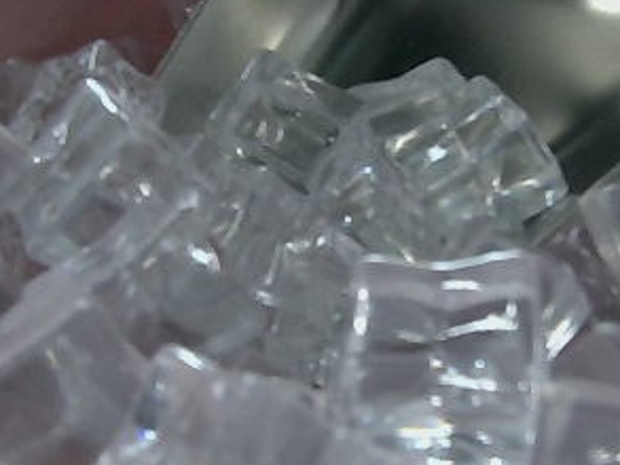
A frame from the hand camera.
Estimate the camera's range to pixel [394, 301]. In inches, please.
It's about 6.0 inches away.

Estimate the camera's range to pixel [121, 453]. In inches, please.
It's about 4.8 inches away.

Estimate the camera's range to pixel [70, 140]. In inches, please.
It's about 7.0 inches away.

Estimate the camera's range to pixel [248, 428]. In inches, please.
It's about 4.9 inches away.

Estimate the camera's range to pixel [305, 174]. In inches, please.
It's about 7.5 inches away.

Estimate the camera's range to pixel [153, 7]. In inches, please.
It's about 9.1 inches away.

